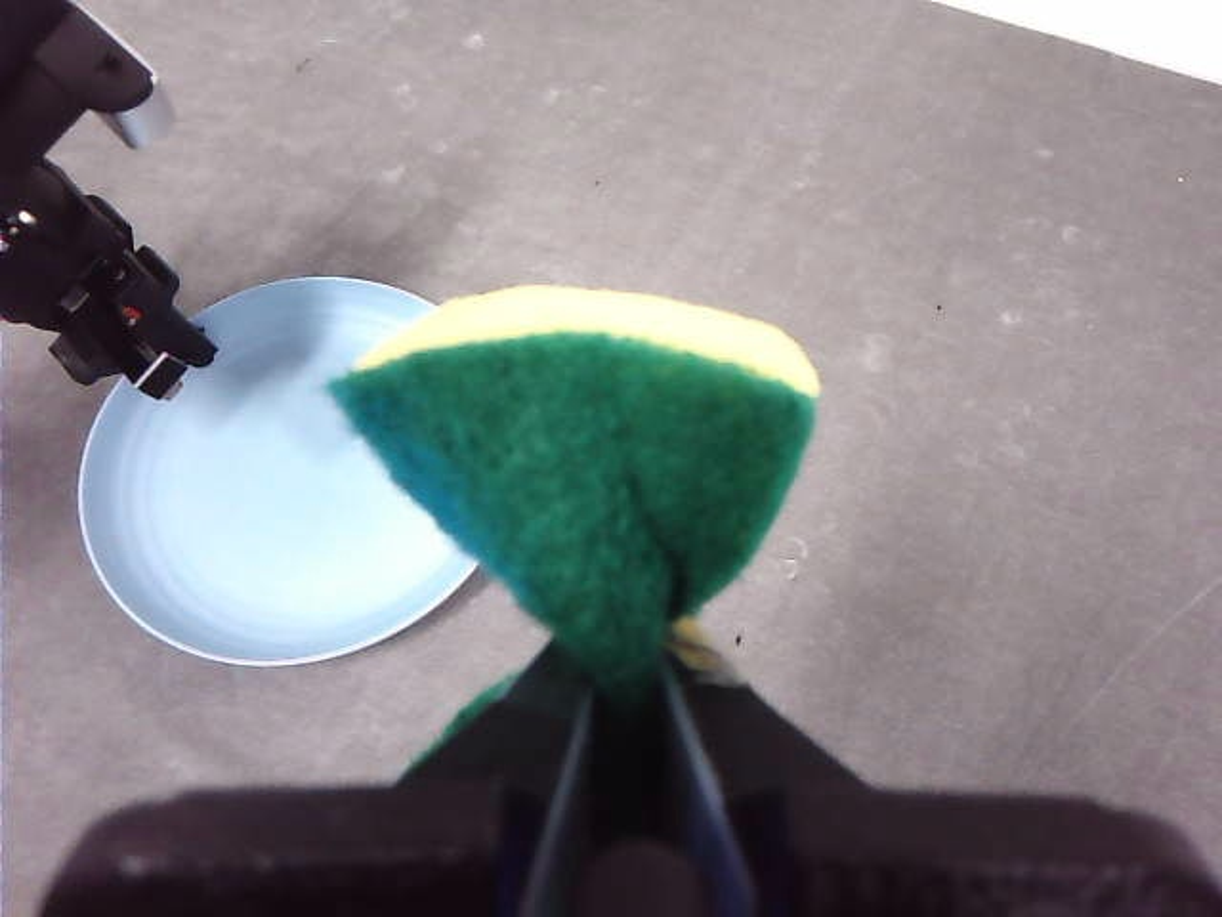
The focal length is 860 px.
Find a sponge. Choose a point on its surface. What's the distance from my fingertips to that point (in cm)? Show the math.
Where the fingertips would meet: at (625, 622), depth ≈ 13.4 cm
Sponge: at (604, 440), depth ≈ 9.9 cm
Ahead = object depth − fingertip depth = 9.9 − 13.4 = -3.5 cm
Right of the fingertips ≈ -0.2 cm
Down from the fingertips ≈ -2.8 cm
Straight-line distance = √(ahead² + right² + down²) = √((-3.5)² + (-0.2)² + (-2.8)²) = 4.5 cm
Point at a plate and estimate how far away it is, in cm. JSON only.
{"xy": [252, 535], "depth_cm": 42.4}
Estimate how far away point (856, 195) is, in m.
0.551
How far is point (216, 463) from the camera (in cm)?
44.3
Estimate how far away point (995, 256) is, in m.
0.527
